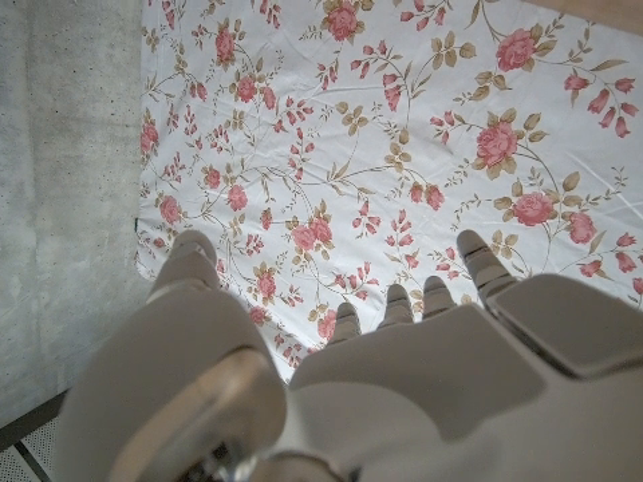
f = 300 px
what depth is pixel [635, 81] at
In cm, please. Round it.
approx. 40 centimeters
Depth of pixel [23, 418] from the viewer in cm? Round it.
approx. 109 centimeters
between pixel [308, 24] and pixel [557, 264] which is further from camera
pixel [308, 24]
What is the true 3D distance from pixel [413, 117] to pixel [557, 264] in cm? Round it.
approx. 31 centimeters
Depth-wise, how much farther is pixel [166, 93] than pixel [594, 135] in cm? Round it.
approx. 36 centimeters
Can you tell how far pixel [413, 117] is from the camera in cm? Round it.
approx. 52 centimeters
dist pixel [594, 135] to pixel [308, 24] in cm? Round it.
approx. 49 centimeters
